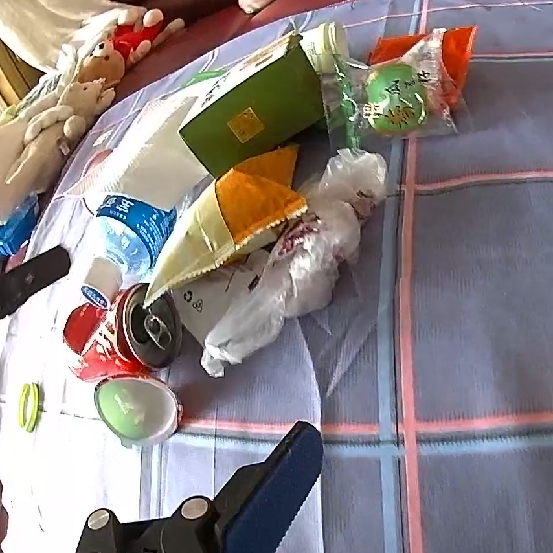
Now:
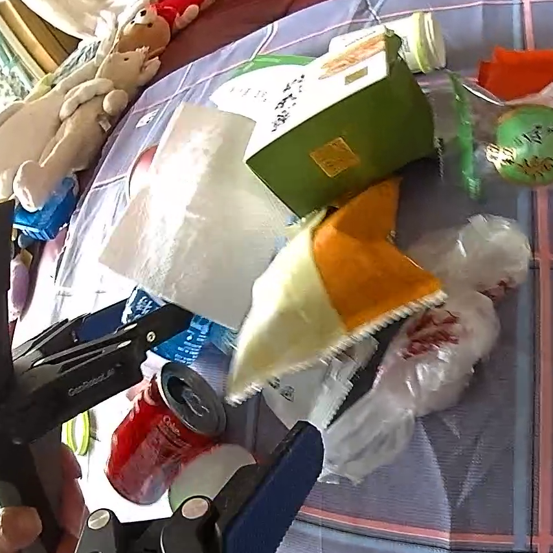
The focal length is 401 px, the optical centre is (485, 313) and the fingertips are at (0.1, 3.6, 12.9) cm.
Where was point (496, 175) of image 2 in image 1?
[370, 130]
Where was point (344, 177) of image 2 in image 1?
[254, 143]
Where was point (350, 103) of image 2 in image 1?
[256, 79]
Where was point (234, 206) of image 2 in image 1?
[168, 173]
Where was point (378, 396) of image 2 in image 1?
[259, 292]
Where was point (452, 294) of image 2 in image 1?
[320, 206]
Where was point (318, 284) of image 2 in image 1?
[217, 209]
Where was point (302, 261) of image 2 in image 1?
[208, 195]
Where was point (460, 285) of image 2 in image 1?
[326, 198]
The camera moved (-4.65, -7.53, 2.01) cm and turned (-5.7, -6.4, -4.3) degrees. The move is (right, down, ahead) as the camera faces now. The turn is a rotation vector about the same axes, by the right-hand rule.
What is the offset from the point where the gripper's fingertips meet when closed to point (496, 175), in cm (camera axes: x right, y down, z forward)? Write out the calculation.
Same point in image 1: (370, 130)
Lens distortion: too large to triangulate
Depth: about 21.8 cm
Right of the camera: about 0.6 cm
Down from the camera: about -7.8 cm
Offset = (right, down, depth) - fingertips = (0.6, -7.8, 21.8) - (0.1, 3.6, 12.9) = (0.5, -11.4, 8.9) cm
Between the fingers? no
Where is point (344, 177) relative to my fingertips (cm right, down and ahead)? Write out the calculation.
Same point in image 1: (254, 143)
Lens distortion: too large to triangulate
Depth: about 21.1 cm
Right of the camera: about -8.1 cm
Down from the camera: about -7.8 cm
Offset = (right, down, depth) - fingertips = (-8.1, -7.8, 21.1) - (0.1, 3.6, 12.9) = (-8.2, -11.4, 8.2) cm
Between the fingers? no
